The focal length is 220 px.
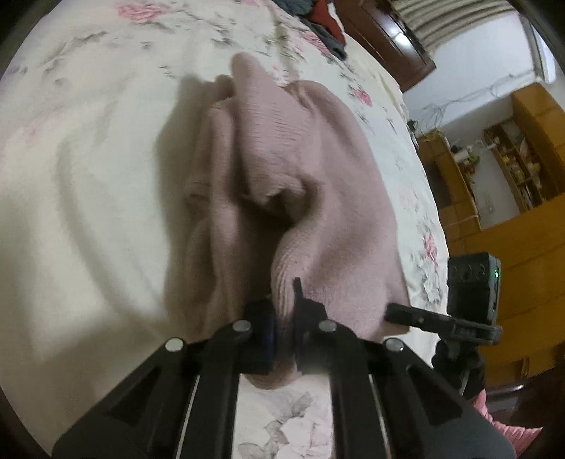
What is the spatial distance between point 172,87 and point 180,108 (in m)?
0.03

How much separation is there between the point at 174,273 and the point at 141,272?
0.88 inches

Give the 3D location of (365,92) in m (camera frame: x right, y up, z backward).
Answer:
(0.309, 0.527, -0.647)

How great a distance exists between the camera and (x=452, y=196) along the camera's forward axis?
4.992 ft

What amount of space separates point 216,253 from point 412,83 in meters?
2.05

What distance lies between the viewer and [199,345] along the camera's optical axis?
0.07m

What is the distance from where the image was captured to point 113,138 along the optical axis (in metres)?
0.11

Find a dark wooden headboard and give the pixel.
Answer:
(388, 42)

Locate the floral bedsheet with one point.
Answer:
(88, 184)

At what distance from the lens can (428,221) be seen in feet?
1.95

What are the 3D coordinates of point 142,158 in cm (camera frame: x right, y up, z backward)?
(-10.0, 5.3, -12.5)

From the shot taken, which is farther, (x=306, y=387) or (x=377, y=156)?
(x=377, y=156)

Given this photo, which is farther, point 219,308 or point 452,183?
point 452,183

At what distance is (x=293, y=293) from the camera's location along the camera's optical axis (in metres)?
0.10

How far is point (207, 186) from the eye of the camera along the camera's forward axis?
0.469 ft

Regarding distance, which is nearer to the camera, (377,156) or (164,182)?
(164,182)

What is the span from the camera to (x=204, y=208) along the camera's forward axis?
14.5 centimetres

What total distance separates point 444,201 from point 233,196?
6.995ft

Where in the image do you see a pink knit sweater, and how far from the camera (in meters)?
(311,159), 0.157 meters

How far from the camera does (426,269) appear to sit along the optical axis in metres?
0.45
